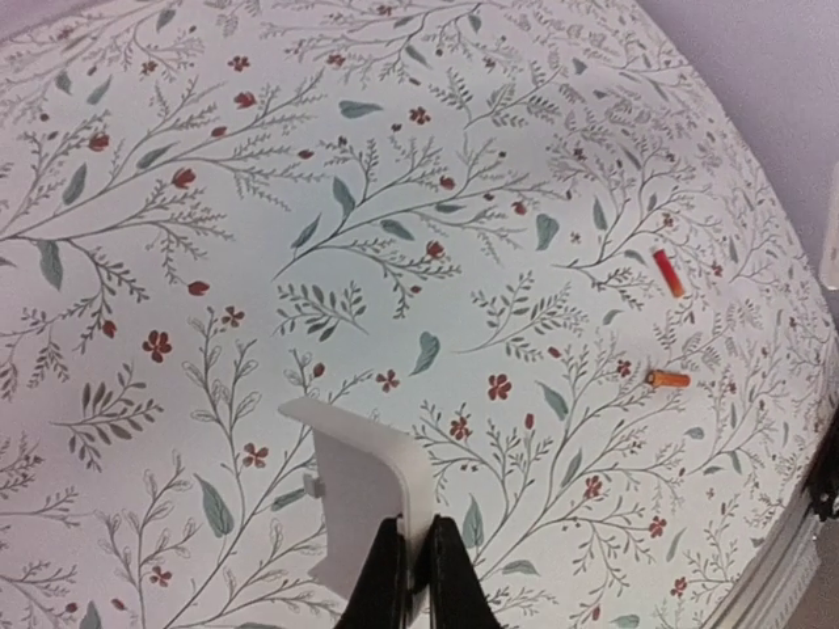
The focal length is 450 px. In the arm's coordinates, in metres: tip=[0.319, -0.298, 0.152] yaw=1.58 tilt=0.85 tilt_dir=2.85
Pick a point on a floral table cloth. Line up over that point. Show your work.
Floral table cloth: pixel (395, 210)
Spot straight below the gripper: (417, 539)
Offset right in the image ≈ 0.029 m, ignoring height (the point only appears left of the landing spot because of the viewpoint)
Offset up in the image ≈ 0.174 m
Image right, in the arm's axes = (cos(yaw), sin(yaw)) = (cos(1.58), sin(1.58)) = (-0.009, 1.000)
Image up, in the arm's axes = (-sin(yaw), cos(yaw)) = (-1.000, -0.009)
Move = offset right × image right + offset up × image up = 0.029 × (-0.009, 1.000) + 0.174 × (-1.000, -0.009) = (-0.174, 0.027) m
Target = tip + move = (0.319, -0.298) + (-0.174, 0.027) = (0.145, -0.271) m
Distance to move = √((-0.174)² + 0.027²) = 0.176 m
Lined up before moving (within 0.02 m)? 0.176 ≥ 0.02, so no
